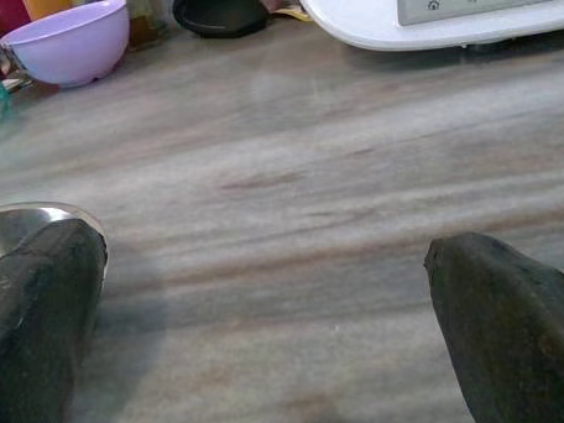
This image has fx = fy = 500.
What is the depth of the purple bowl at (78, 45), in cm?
50.0
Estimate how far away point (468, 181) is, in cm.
21.5
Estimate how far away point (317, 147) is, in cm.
27.8
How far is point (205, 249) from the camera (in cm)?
22.5
